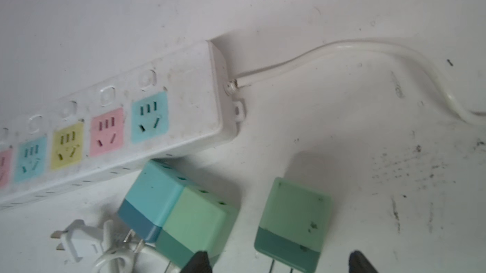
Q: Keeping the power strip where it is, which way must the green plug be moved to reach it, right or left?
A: left
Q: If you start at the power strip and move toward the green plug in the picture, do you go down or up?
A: down
